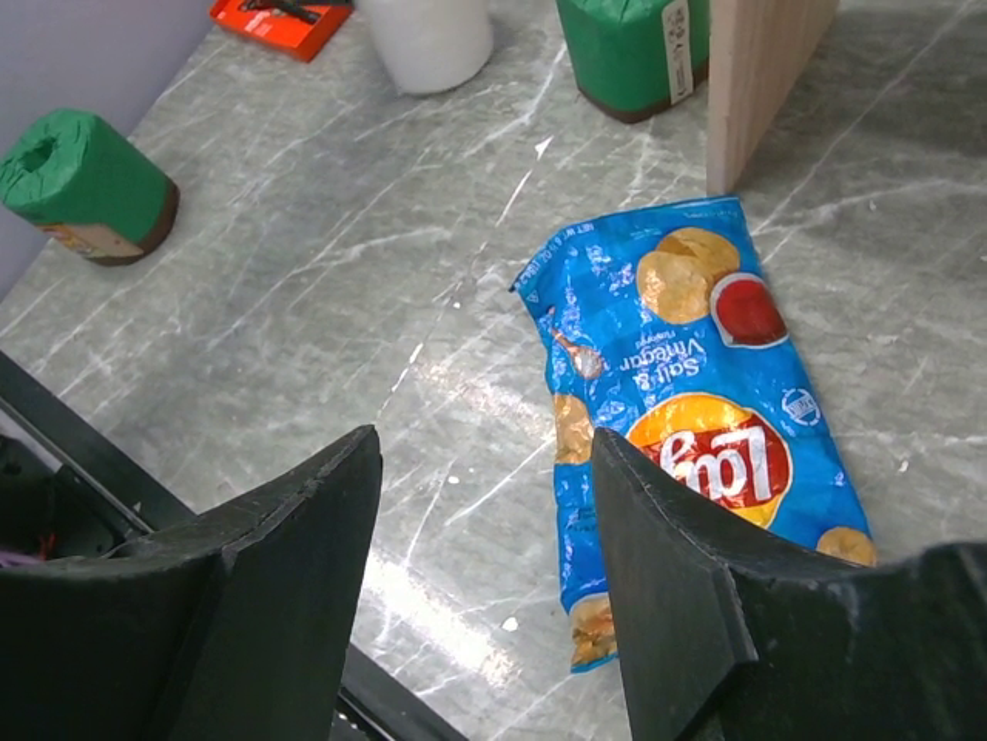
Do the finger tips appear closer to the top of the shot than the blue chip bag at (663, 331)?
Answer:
no
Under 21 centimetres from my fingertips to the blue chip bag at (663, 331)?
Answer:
no
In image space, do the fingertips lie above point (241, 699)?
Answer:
yes
